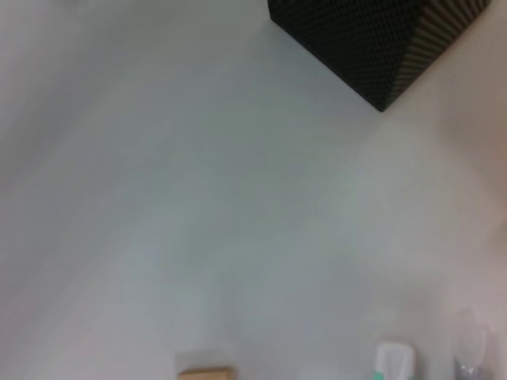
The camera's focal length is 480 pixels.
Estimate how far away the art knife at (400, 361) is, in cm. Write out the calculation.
Physical size: about 1.7 cm
Opposite edges: (374, 361), (416, 361)
Apparent size = 416 - 374 = 42 px
Distance from the camera = focal length * physical size / apparent size = 480 * 1.7 / 42 = 19.4 cm
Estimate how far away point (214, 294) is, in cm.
21.1
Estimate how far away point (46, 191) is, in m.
0.23
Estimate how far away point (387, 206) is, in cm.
20.8
